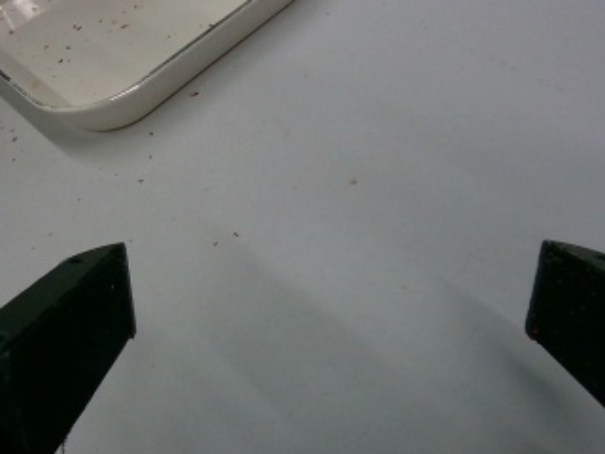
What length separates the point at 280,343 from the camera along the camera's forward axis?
0.376 feet

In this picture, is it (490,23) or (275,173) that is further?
(490,23)

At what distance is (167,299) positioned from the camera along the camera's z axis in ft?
0.409

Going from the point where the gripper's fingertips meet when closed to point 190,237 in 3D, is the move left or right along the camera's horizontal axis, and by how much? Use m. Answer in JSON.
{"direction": "left", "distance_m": 0.043}

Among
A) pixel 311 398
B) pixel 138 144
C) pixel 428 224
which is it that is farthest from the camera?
pixel 138 144

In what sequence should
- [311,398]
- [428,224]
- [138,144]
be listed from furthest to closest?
[138,144] > [428,224] > [311,398]

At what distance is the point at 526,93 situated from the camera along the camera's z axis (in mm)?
152

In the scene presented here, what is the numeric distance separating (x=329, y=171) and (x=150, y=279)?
6.9 cm

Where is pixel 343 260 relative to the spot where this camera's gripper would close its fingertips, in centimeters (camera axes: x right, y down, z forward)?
(0.7, 0.4, 1.3)

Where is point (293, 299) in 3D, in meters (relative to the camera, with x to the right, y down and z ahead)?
(-0.003, 0.021, 0.121)

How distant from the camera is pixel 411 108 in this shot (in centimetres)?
15.4

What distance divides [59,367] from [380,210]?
0.322 feet

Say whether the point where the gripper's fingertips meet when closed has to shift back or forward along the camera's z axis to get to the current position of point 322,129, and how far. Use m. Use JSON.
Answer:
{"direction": "forward", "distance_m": 0.041}

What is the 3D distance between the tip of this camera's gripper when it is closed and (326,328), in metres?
0.022

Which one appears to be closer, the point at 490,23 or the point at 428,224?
the point at 428,224

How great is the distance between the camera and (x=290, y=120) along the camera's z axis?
15.7 centimetres

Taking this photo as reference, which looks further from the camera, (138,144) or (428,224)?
(138,144)

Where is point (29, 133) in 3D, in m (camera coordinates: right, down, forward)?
(-0.115, -0.039, 0.168)

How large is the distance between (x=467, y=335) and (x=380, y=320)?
2.3 centimetres

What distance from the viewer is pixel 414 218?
0.429ft

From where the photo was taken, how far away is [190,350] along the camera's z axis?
0.116 m

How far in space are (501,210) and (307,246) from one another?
0.061m

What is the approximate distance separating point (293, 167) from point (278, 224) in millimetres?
23

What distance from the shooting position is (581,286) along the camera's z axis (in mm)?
74

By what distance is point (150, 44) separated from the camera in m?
0.185

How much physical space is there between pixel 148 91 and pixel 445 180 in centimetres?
11.3

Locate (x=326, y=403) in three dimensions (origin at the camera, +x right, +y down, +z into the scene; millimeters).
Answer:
(6, 46, 106)
